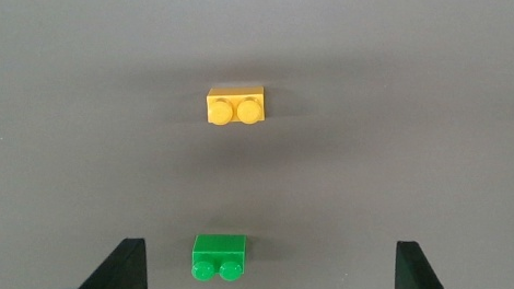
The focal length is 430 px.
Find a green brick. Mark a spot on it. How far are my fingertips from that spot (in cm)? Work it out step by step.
Where the fingertips would meet: pixel (273, 250), depth ≈ 16.4 cm
Green brick: pixel (217, 254), depth ≈ 51.1 cm
Ahead = object depth - fingertip depth = 51.1 - 16.4 = 34.7 cm
Right of the fingertips ≈ -9.0 cm
Down from the fingertips ≈ 13.7 cm
Total distance = sqrt(ahead^2 + right^2 + down^2) = sqrt(34.7^2 + (-9.0)^2 + 13.7^2) = 38.4 cm
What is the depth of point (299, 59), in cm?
50.3
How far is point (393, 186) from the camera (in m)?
0.555
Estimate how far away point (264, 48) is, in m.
0.496
